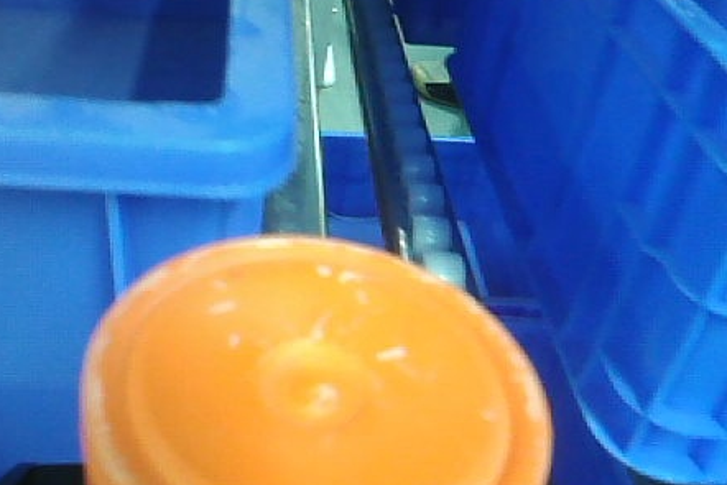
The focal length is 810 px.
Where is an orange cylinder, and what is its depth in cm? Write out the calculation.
Location: (313, 400)
Endpoints: (86, 474), (550, 474)
Size in the image = 550 - 86 = 464 px
Actual size ≈ 4.3 cm
Depth = focal length · actual size / size in the image = 810 · 4.3 / 464 = 7.5 cm
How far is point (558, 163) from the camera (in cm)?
39.0
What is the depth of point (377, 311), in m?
0.087
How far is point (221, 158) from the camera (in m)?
0.182
